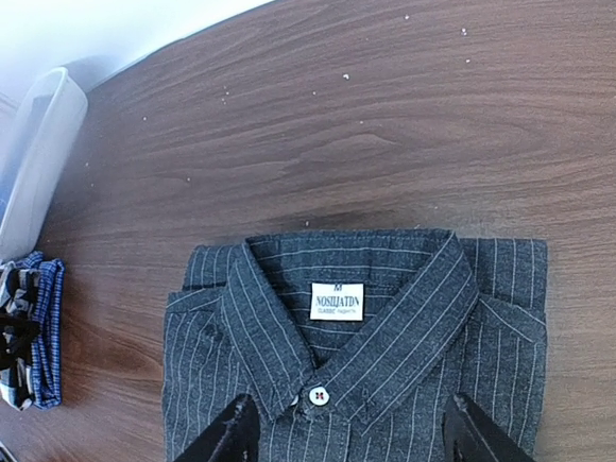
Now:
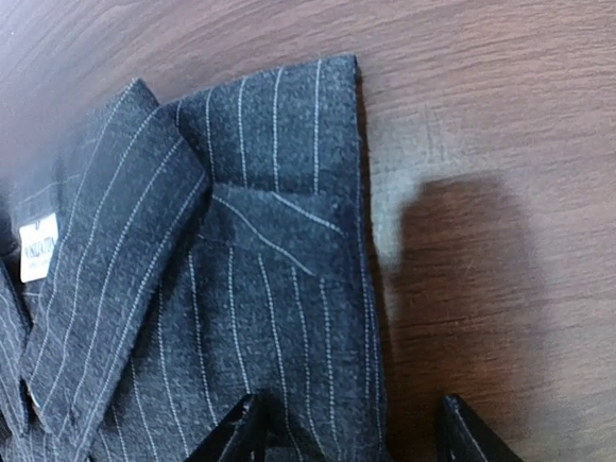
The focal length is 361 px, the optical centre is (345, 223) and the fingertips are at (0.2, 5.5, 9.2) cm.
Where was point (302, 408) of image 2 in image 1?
[506, 402]
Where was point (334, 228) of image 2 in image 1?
[543, 324]
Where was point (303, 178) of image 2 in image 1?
[525, 300]
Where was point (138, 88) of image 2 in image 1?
[454, 238]
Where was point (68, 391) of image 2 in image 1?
[367, 391]
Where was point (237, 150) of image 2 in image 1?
[491, 278]
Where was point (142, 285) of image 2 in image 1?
[450, 337]
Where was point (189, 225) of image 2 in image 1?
[471, 312]
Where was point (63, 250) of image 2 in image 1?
[395, 311]
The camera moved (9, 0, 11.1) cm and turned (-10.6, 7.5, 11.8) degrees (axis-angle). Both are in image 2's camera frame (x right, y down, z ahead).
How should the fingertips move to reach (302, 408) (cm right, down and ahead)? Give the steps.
In image 1: (506, 402)
Lens distortion: too large to triangulate
Depth ≈ 8.2 cm
Right of the camera ≈ -1.1 cm
Down from the camera ≈ 4.7 cm
Offset = (right, down, depth) − fingertips = (-1.1, 4.7, 8.2) − (0.2, 5.5, 9.2) = (-1.3, -0.8, -1.0) cm
If I closed now, would that point be between the fingertips? maybe
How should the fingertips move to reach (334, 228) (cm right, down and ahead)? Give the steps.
In image 1: (543, 324)
Lens distortion: too large to triangulate
Depth ≈ 7.4 cm
Right of the camera = (x − centre x) × depth / focal length = (334 − 345) × 7.4 / 361 = -0.2 cm
Down from the camera = (y − centre y) × depth / focal length = (228 − 223) × 7.4 / 361 = 0.1 cm
Offset = (right, down, depth) − fingertips = (-0.2, 0.1, 7.4) − (0.2, 5.5, 9.2) = (-0.4, -5.4, -1.8) cm
If I closed now, would that point be between the fingertips? no
